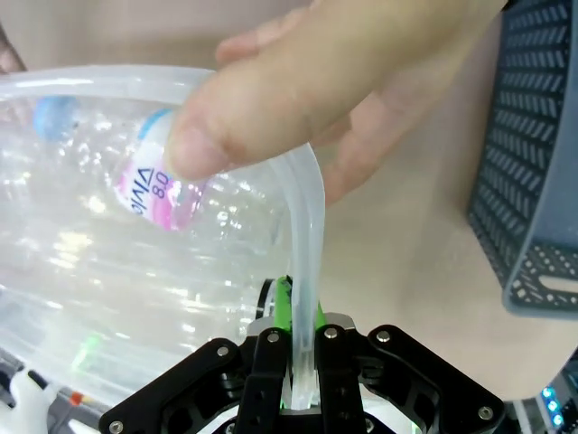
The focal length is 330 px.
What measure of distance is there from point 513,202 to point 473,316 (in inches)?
7.87

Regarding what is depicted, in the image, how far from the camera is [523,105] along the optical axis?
18.3 centimetres

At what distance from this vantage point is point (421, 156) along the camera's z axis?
27.0cm

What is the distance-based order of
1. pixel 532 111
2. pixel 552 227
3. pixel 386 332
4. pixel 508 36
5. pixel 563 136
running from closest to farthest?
pixel 386 332 < pixel 563 136 < pixel 532 111 < pixel 508 36 < pixel 552 227

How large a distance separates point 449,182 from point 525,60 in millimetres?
133

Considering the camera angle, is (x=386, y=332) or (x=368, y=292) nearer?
(x=386, y=332)

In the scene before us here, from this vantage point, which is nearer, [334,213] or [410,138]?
[410,138]

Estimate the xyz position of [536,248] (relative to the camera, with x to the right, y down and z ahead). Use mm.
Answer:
(256, 25, 270)

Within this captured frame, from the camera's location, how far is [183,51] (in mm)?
260

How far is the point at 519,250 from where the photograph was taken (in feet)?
0.559

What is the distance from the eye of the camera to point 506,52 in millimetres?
202

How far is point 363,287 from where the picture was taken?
337 millimetres

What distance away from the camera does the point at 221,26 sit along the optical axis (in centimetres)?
24.7

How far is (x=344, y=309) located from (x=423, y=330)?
0.334ft

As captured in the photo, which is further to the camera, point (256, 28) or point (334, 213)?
point (334, 213)

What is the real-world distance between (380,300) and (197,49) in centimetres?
31.2

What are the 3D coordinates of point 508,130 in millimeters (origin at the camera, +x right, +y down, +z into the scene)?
(169, -72, 206)

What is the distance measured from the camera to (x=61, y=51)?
26.9cm

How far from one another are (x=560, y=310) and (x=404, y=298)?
174 millimetres

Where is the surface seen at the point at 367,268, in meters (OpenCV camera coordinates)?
(0.079, 0.045, 0.326)

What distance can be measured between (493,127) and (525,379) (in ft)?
1.334

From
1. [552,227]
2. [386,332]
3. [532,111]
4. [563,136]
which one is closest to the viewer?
[386,332]

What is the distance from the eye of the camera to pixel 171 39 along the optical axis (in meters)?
0.256
